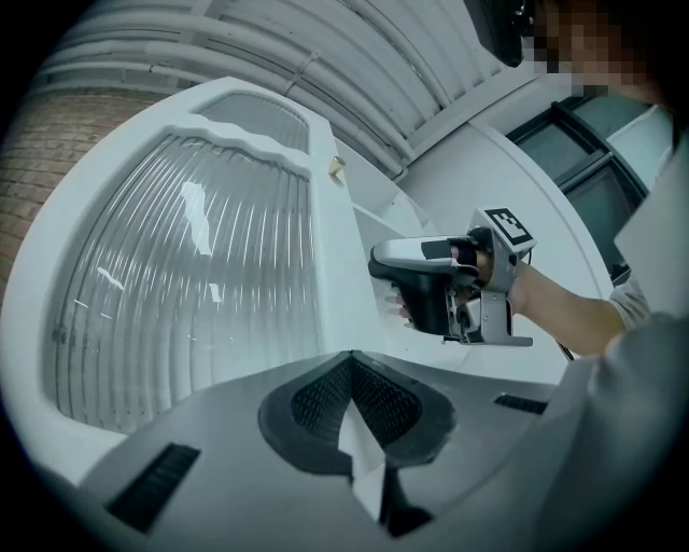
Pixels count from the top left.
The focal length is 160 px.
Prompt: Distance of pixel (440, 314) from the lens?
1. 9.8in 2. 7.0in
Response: 2

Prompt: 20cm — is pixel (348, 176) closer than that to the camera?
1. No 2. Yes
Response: 1

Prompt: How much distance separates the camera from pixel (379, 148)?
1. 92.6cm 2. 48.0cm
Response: 1

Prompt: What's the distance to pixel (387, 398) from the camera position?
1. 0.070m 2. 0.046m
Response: 1

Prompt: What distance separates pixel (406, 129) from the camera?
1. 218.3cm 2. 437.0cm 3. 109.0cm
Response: 3

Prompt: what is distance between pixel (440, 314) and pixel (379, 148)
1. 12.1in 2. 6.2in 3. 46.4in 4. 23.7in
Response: 3

